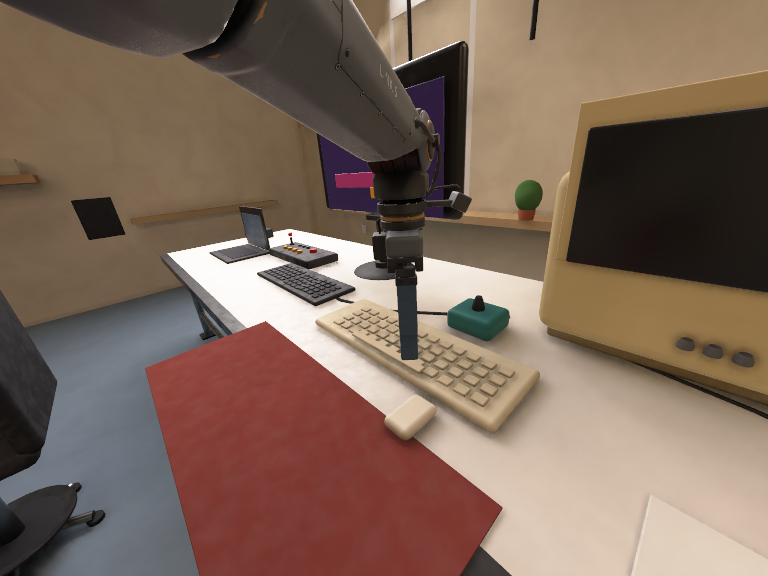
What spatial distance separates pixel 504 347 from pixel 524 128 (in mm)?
2042

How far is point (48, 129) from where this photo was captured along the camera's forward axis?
2799 mm

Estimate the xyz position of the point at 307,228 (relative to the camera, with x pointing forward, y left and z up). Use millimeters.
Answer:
(4876, 1277, 993)

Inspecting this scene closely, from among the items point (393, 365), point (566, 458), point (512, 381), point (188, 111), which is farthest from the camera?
point (188, 111)

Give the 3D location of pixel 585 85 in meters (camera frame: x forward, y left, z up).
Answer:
(1.872, -1.291, 1.298)

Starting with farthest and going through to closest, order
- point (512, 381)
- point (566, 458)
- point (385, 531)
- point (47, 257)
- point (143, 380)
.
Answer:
point (47, 257), point (143, 380), point (512, 381), point (566, 458), point (385, 531)

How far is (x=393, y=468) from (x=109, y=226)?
4208mm

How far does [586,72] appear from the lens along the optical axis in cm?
185.0

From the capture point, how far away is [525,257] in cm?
249.6

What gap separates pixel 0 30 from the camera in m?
2.500

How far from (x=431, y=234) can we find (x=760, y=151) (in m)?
2.717

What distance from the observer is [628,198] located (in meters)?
0.611

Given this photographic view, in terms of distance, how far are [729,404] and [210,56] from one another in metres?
1.015

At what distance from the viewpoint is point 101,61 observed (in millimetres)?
2924

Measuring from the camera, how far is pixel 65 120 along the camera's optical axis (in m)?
2.856

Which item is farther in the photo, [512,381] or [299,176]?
[299,176]

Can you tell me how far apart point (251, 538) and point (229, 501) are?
0.085 m

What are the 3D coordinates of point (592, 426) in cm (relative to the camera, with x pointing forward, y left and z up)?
(59.7, -42.6, -28.3)

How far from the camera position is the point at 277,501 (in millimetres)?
500

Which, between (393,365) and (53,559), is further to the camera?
(53,559)

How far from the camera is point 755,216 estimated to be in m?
0.498

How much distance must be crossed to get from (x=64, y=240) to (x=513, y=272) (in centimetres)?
451.8

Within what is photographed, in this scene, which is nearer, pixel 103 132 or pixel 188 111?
pixel 103 132
